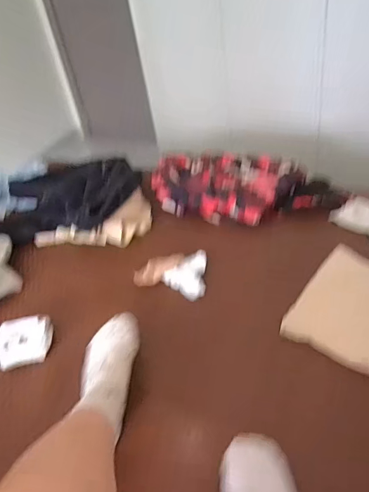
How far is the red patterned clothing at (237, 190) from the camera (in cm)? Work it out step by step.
Edge pixels: (151, 173), (305, 182)
Physical size ≈ 42.3 cm
Size in pixels = √((305 − 151)² + (182 − 173)²) = 154 px
Focal length ≈ 400 px
Depth = focal length × physical size ÷ size in pixels = 400 × 42.3 ÷ 154 = 109.9 cm
